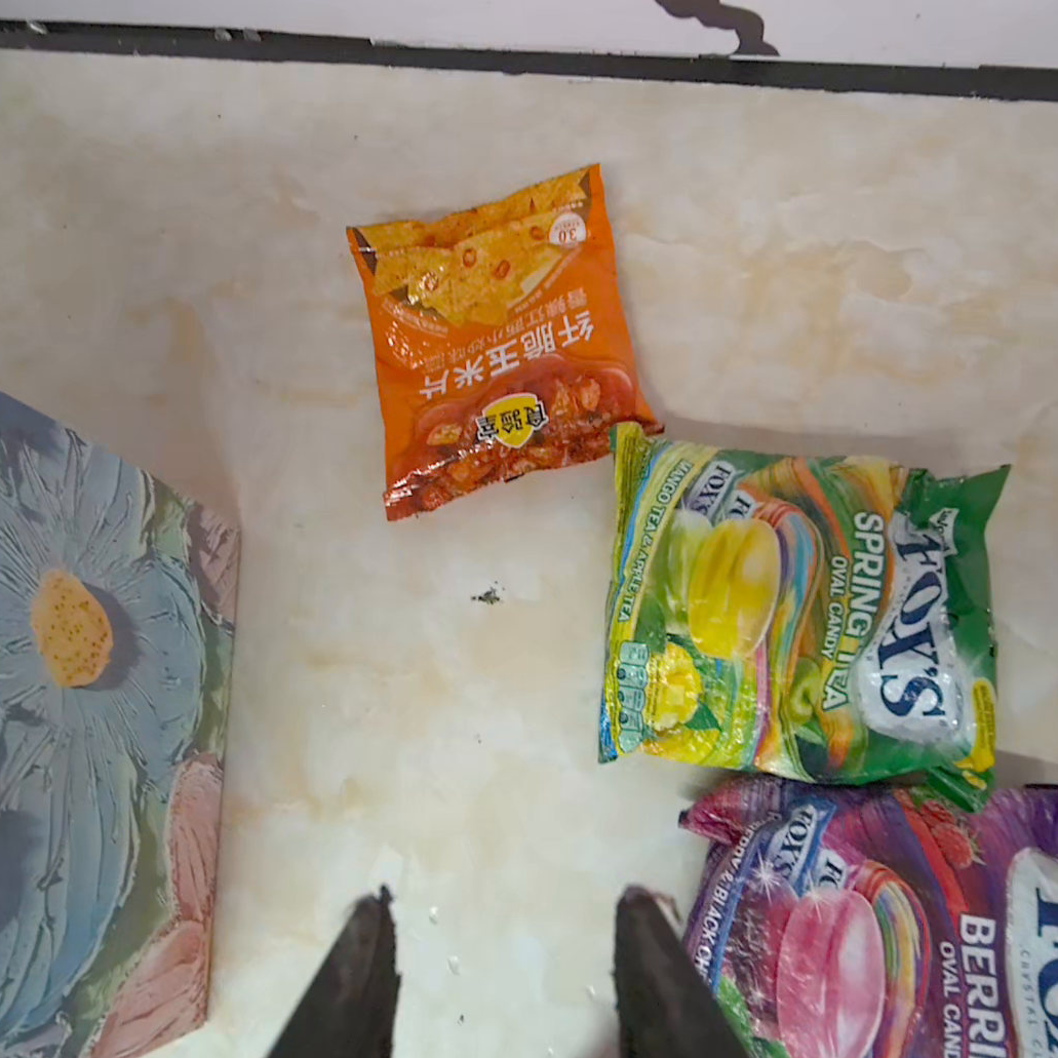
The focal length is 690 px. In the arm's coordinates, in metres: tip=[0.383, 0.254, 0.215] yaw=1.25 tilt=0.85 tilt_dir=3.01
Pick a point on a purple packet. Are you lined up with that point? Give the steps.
Purple packet: pixel (909, 974)
Going straight down, the gripper lands at: (594, 855)
Gap right in the picture ≈ 0.101 m
Gap up in the picture ≈ -0.031 m
Picture right, in the arm's axes = (cos(yaw), sin(yaw)) = (cos(1.25), sin(1.25)) = (0.315, 0.949)
Picture up, in the arm's axes = (-sin(yaw), cos(yaw)) = (-0.949, 0.315)
Move = gap right × picture right + gap up × picture up = 0.101 × (0.315, 0.949) + (-0.031) × (-0.949, 0.315) = (0.061, 0.086) m
Target = tip + move = (0.383, 0.254) + (0.061, 0.086) = (0.444, 0.340) m
Length of the move = √(0.061² + 0.086²) = 0.105 m
Lined up (within 0.02 m)? 0.105 ≥ 0.02, so no
